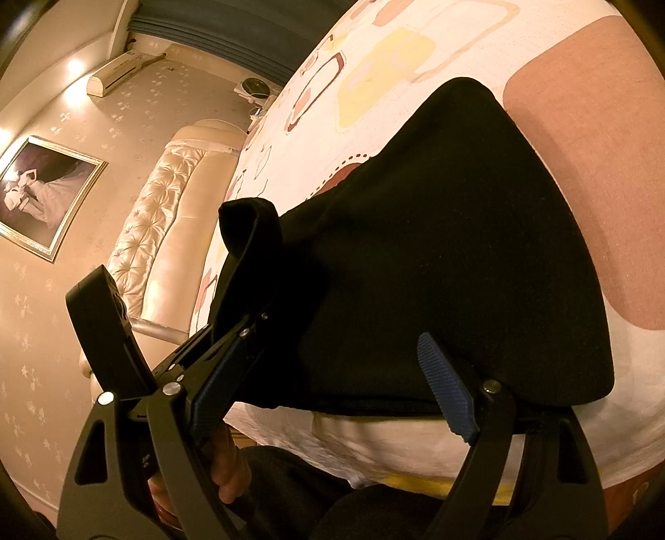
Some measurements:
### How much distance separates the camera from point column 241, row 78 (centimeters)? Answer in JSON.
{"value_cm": 237.6}

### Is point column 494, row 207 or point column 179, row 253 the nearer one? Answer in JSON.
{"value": "point column 494, row 207"}

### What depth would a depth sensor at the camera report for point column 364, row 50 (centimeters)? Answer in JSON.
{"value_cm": 35.5}

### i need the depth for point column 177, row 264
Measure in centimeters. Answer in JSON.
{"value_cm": 110.3}

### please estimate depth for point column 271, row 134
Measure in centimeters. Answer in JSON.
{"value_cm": 83.6}

